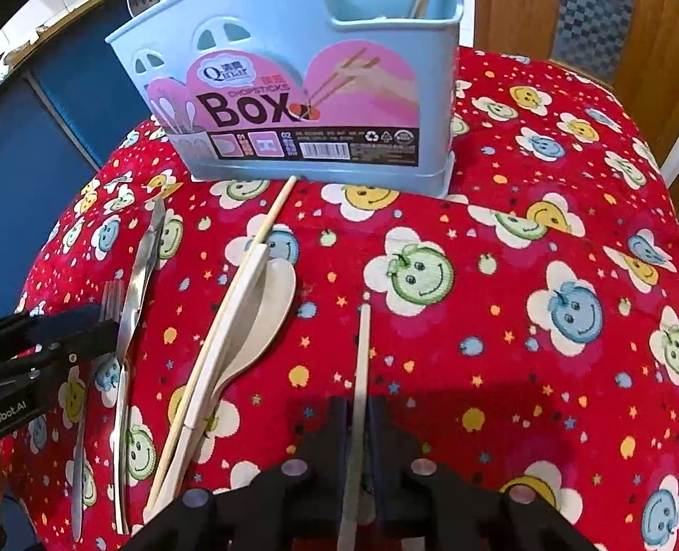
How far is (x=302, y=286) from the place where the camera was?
151 mm

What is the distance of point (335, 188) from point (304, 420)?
0.115 m

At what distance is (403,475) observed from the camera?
6.5 cm

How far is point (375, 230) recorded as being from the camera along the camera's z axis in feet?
0.493

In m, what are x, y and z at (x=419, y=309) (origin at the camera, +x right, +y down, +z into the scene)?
(0.033, 0.014, 0.132)

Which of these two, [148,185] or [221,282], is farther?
[148,185]

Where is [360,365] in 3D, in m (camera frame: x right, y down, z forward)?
(0.008, 0.036, 0.124)

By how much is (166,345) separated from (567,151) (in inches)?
11.41

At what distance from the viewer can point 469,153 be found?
0.639ft

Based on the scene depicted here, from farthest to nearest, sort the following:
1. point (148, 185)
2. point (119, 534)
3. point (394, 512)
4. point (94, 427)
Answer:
point (148, 185) > point (94, 427) > point (119, 534) > point (394, 512)

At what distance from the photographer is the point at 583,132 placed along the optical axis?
0.192 meters

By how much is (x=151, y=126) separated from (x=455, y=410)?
0.434m

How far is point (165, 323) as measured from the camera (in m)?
0.154

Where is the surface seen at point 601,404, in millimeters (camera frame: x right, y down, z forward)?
(108, 48, 92)

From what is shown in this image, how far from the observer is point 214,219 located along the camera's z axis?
0.573ft

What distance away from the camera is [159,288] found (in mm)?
168

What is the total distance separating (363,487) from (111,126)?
2.294ft

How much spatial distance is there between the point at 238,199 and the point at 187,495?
0.156 m

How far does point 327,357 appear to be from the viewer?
0.432 ft

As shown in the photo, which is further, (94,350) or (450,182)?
(450,182)

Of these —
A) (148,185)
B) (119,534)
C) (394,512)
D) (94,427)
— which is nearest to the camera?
(394,512)

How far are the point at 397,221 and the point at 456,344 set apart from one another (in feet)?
0.206

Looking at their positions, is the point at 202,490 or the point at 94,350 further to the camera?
the point at 94,350
